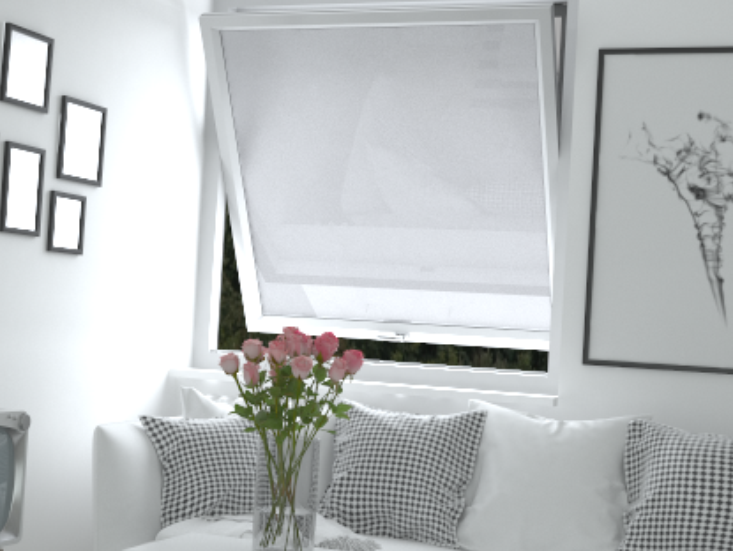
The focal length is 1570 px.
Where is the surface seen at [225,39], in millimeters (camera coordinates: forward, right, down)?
(5809, -525, -878)

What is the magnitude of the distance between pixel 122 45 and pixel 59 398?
4.09 ft

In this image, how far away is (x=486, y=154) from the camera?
18.8ft

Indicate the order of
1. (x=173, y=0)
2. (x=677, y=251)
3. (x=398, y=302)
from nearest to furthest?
(x=677, y=251) < (x=173, y=0) < (x=398, y=302)

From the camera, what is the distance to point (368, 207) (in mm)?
5967

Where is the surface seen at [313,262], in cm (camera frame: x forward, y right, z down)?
(615, -21, -5)

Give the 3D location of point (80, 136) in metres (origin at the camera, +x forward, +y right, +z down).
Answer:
(5.04, -0.93, -0.45)

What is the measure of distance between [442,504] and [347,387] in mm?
778

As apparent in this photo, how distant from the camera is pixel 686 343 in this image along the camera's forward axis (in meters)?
5.32

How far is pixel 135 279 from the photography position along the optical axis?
18.0 ft

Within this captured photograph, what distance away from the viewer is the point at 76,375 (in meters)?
5.12

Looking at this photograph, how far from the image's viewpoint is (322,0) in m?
5.92

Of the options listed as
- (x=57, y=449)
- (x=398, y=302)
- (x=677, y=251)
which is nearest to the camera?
(x=57, y=449)

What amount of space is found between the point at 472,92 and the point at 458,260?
0.68 metres

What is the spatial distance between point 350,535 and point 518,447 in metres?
0.60

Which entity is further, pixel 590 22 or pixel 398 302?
pixel 398 302

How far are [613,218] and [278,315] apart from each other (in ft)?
5.03

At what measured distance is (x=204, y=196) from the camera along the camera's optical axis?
19.8 feet

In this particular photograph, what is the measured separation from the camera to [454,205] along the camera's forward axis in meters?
5.86

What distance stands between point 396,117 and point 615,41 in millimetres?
823

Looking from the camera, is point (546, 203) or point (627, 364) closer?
point (627, 364)

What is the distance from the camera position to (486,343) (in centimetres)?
606

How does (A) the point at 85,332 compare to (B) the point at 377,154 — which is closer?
(A) the point at 85,332
